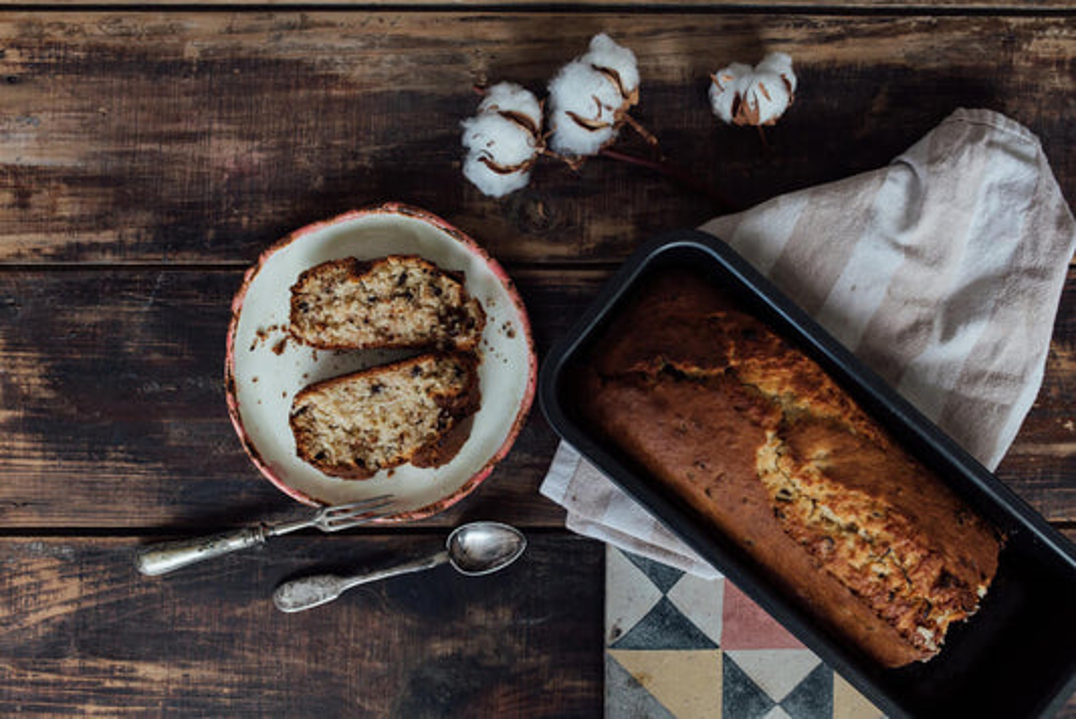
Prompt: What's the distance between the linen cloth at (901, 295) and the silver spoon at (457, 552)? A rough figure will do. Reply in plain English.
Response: Going straight from the linen cloth at (901, 295) to the silver spoon at (457, 552) covers 29 cm.

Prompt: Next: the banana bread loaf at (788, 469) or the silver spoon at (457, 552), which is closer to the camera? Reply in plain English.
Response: Weighing the banana bread loaf at (788, 469) against the silver spoon at (457, 552) for camera distance, the nearer is the banana bread loaf.

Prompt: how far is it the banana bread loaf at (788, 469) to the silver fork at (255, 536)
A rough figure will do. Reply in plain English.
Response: From the banana bread loaf at (788, 469) to the silver fork at (255, 536) it is 31 cm.

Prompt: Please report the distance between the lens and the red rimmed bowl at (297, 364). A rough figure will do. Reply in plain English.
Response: The scene depth at the red rimmed bowl at (297, 364) is 69 cm.

